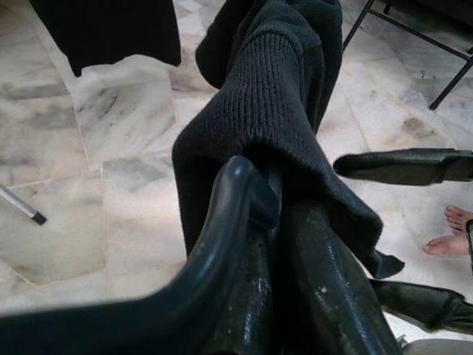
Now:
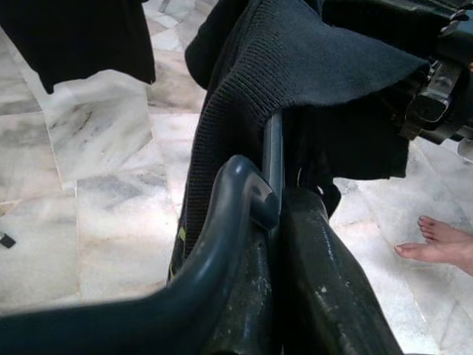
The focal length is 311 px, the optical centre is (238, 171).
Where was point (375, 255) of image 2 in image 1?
[399, 246]
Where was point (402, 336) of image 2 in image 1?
hidden
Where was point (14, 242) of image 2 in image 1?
[45, 220]
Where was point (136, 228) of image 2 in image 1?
[160, 210]
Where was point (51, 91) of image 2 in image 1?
[79, 74]
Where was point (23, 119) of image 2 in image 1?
[52, 102]
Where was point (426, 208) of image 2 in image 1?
[454, 197]
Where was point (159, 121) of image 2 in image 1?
[182, 105]
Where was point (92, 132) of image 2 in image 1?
[117, 115]
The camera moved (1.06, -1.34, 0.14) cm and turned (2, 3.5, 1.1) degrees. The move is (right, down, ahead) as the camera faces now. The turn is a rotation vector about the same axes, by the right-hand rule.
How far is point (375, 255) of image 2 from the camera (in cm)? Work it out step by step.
Same point in image 1: (399, 246)
Lens distortion: small
Corrected for the turn = (399, 246) rotated by (-2, -3.5, -1.1) degrees = (378, 252)
Disparity in x = 378 - 375 = 3 px, too small to triangulate
Depth by eye: about 93.2 cm
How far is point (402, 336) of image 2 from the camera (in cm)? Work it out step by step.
Same point in image 1: hidden, so can't triangulate
Depth by eye: about 82.4 cm
